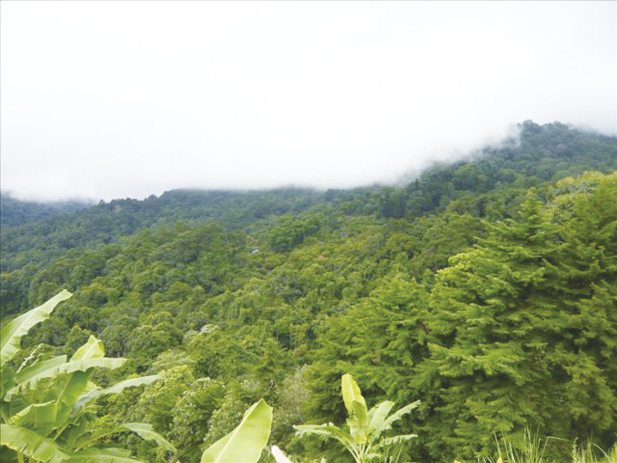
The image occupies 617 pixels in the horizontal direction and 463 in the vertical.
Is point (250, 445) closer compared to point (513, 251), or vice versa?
point (250, 445)

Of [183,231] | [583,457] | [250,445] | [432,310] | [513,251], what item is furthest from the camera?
[183,231]

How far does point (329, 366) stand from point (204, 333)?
98.5 ft

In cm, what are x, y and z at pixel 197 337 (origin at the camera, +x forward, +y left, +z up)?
(3741, 1185, -1128)

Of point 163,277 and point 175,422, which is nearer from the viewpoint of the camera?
point 175,422

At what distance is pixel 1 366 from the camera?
7.94ft

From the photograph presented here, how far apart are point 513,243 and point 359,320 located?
5.44 meters

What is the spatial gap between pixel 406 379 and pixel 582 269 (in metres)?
5.26

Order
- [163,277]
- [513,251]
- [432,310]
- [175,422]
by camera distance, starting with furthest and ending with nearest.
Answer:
[163,277]
[175,422]
[432,310]
[513,251]

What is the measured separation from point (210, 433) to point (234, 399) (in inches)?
70.8

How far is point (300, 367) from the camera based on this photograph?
92.3 ft

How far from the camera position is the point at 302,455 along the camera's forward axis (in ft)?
47.0

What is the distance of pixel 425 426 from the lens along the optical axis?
376 inches

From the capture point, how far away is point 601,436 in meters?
7.70

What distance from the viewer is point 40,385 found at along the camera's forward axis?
299 centimetres

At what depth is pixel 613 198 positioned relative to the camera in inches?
332

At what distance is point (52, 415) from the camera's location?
2.51 meters

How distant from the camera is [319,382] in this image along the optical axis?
11.9 metres

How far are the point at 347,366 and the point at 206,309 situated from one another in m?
45.8

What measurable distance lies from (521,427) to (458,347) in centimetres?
200

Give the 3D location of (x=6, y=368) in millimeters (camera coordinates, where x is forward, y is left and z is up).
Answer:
(2506, 2154, -976)

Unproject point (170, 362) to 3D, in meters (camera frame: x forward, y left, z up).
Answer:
(28.88, 11.33, -10.81)
